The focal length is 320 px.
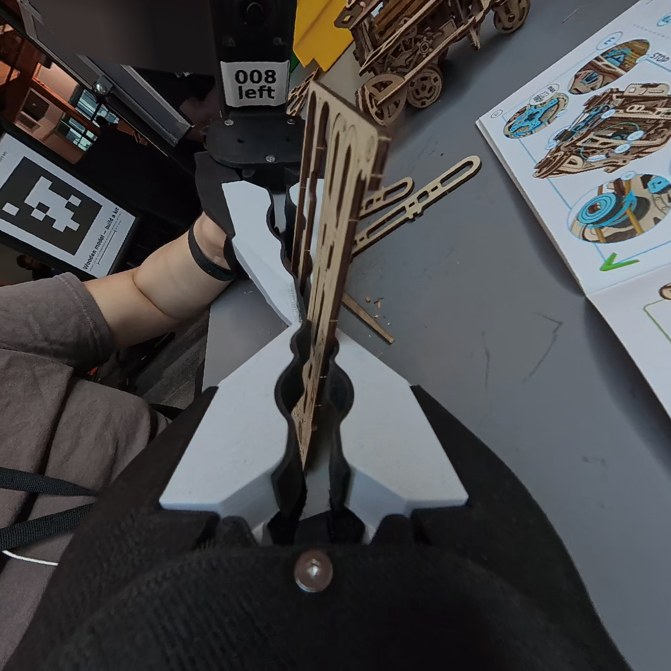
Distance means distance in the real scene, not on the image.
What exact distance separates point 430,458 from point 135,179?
1.45 metres

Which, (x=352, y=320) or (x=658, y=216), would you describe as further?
(x=352, y=320)

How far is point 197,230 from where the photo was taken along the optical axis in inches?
11.69

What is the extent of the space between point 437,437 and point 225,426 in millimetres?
54

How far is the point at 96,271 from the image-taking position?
711mm

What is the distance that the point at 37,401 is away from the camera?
286mm

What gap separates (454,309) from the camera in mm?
167

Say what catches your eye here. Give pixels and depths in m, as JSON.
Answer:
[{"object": "panel", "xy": [336, 227], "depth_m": 0.101}, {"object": "open instruction booklet", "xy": [615, 158], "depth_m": 0.143}, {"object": "assembled wooden vehicle model", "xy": [423, 36], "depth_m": 0.236}]

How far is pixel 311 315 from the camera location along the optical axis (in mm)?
140

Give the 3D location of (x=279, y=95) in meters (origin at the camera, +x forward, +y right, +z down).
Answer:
(0.207, -0.037, -0.151)

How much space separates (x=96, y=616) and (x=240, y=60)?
23.8cm

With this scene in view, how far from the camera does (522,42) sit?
228mm

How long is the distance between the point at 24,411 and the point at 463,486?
0.38 m

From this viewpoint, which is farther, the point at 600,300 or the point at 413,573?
the point at 600,300

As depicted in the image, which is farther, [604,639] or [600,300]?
[600,300]

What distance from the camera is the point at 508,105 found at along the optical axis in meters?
0.21

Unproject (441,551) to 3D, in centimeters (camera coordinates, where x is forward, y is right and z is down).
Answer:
(5.2, 1.7, 3.6)

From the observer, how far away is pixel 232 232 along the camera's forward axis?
17.2 centimetres
